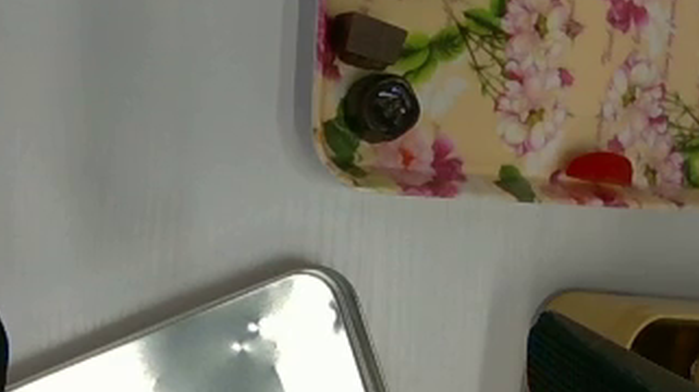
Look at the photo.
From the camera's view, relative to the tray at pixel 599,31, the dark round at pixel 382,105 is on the left.
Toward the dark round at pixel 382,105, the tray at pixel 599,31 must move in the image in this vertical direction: down.
